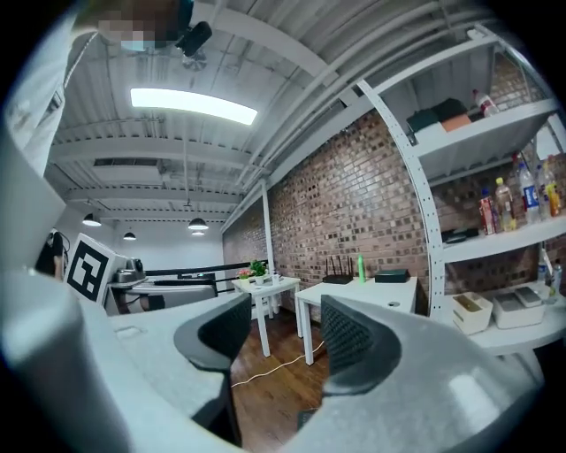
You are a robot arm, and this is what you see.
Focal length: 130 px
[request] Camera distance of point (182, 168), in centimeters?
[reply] 221.9cm
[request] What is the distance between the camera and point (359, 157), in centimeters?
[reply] 116.1cm
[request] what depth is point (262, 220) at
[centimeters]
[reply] 283.2cm
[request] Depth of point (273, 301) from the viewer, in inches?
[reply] 85.4in
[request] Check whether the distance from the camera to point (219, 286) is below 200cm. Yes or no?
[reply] No
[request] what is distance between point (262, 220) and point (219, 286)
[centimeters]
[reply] 449.2cm
